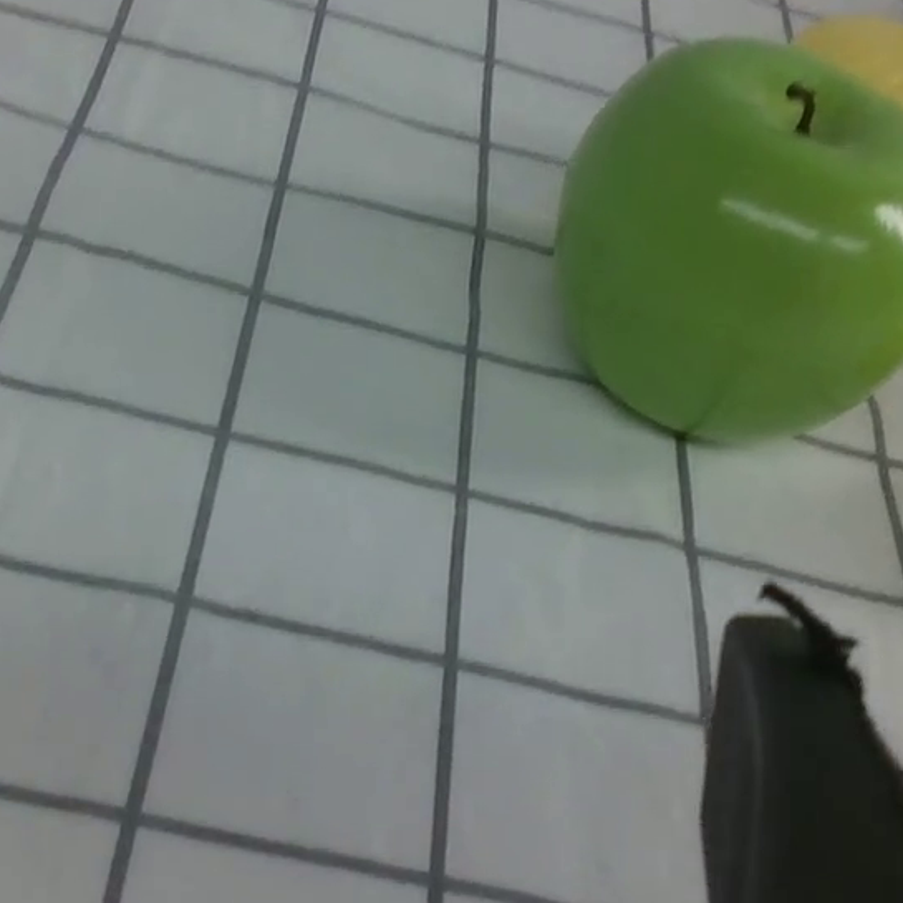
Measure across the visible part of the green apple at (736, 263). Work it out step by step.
True size ≈ 7.9 cm
Edge pixels: (645, 416), (849, 75)
Size in the image = √((849 - 645)² + (416 - 75)²) = 397 px
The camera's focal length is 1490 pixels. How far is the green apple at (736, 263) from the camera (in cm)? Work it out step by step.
Distance from the camera = focal length · true size / size in the image = 1490 · 7.9 / 397 = 29.6 cm
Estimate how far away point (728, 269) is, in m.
0.278
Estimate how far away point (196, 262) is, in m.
0.315
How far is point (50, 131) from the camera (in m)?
0.333
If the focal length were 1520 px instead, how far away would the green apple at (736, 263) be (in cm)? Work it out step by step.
Distance from the camera = focal length · true size / size in the image = 1520 · 7.9 / 397 = 30.2 cm
